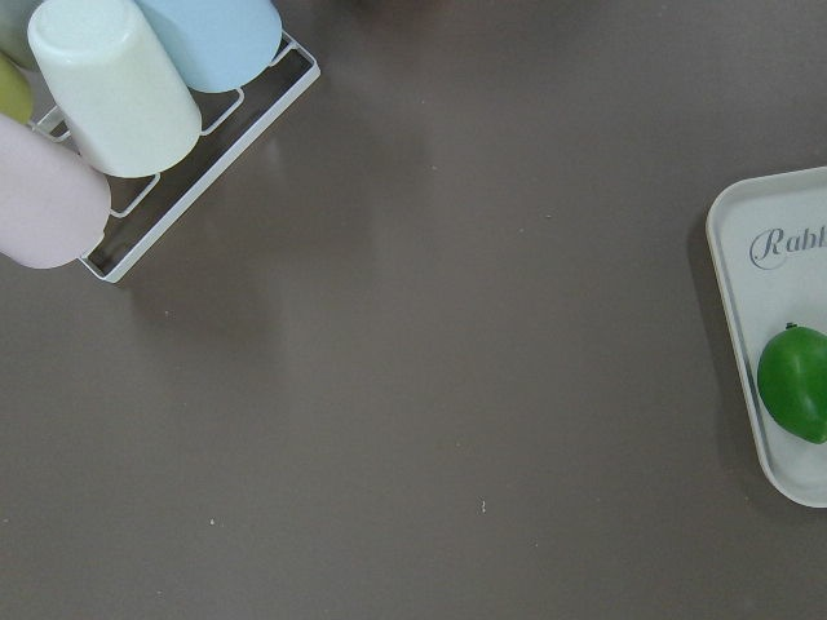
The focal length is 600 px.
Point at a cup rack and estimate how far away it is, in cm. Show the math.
Location: (182, 186)
Opposite edges: (81, 262), (296, 42)
Size in pixels = sqrt((296 - 81)^2 + (262 - 42)^2) = 308 px
Actual size: about 23.2 cm
Depth = focal length * actual size / size in pixels = 600 * 23.2 / 308 = 45.2 cm
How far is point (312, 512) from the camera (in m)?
0.412
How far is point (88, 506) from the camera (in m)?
0.423
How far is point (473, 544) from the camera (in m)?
0.402
